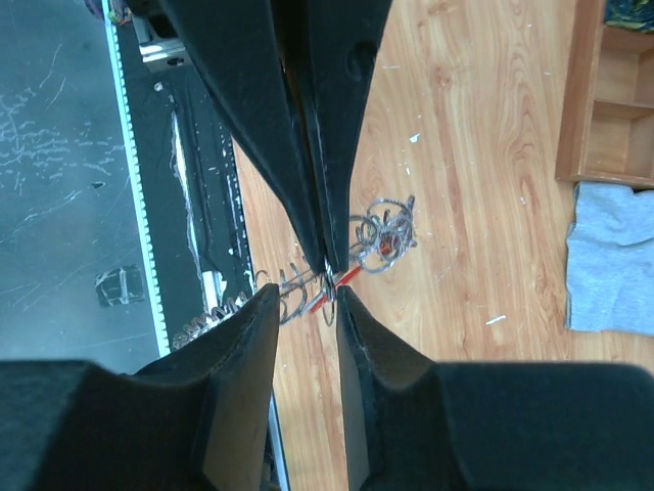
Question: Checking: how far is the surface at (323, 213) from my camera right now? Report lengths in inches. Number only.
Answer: 5.0

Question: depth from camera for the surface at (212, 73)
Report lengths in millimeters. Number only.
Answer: 84

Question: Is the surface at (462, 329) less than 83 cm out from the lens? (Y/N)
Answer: Y

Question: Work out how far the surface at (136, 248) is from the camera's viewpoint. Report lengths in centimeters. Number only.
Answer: 49.0

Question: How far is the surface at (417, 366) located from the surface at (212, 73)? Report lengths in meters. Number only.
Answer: 0.073

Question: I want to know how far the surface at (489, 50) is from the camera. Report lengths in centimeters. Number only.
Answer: 50.1

